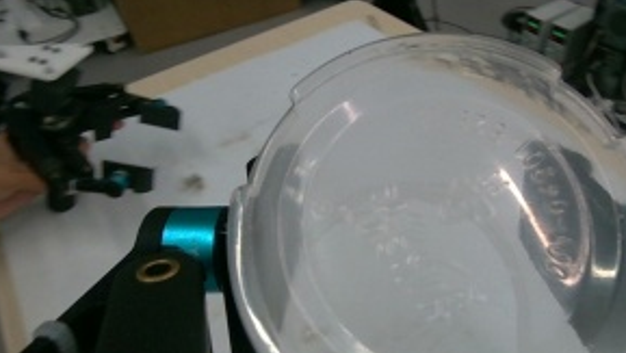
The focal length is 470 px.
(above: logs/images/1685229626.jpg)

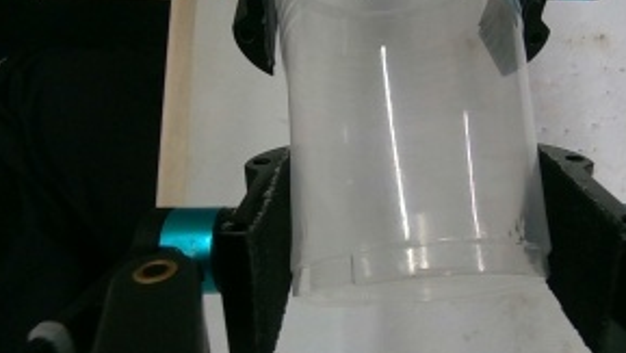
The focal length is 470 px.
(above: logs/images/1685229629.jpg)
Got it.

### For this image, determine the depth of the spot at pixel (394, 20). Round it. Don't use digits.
three inches

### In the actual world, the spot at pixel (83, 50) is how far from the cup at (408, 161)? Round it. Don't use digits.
fifteen inches

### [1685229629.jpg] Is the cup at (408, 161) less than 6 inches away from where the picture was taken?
yes

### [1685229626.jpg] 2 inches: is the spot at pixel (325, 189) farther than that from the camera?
yes

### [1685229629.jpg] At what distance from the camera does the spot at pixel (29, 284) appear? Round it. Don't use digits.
thirteen inches

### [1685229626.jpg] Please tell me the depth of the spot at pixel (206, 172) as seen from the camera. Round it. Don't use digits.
twenty inches

